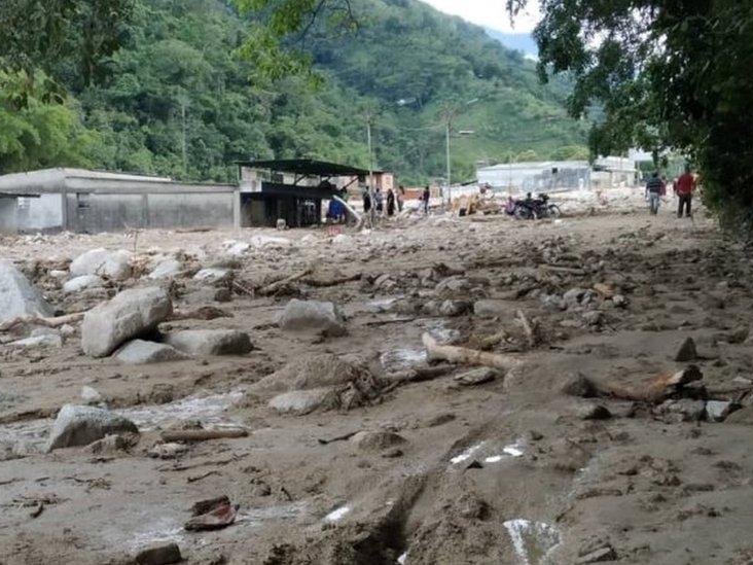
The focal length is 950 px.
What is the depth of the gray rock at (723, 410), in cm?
472.3
